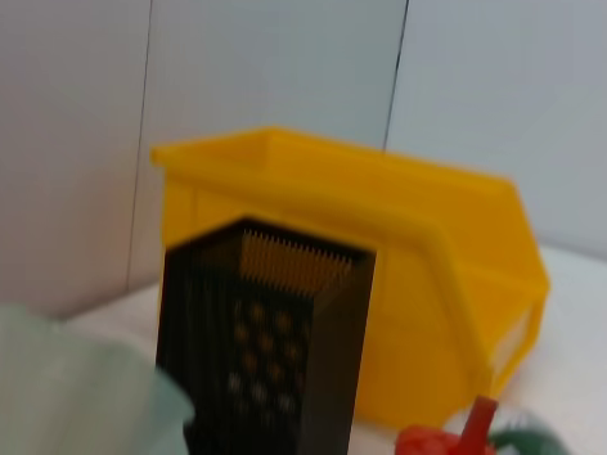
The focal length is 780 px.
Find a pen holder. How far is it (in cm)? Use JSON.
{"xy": [266, 352], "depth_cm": 31.7}
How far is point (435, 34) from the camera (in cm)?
84.0
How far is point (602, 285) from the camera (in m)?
0.694
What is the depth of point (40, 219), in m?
0.478
